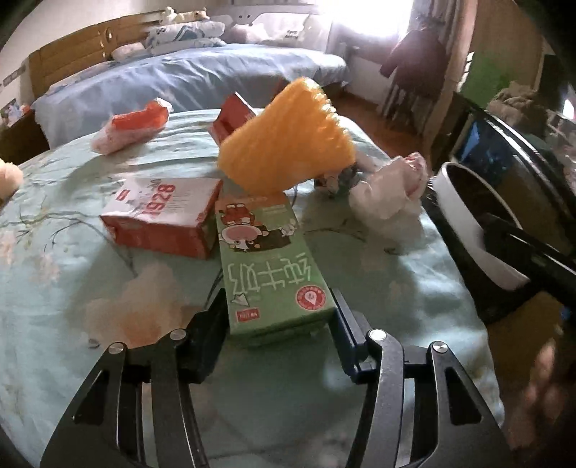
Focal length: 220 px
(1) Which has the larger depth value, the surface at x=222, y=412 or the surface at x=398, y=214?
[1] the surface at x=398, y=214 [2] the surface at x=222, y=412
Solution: 1
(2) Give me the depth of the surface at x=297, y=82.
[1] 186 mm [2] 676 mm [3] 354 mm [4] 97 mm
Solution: 4
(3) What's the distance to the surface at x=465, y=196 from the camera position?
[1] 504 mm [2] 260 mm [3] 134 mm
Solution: 2
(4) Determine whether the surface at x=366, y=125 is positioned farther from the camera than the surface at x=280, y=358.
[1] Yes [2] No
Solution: 1
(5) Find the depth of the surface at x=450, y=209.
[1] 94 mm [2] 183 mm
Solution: 2
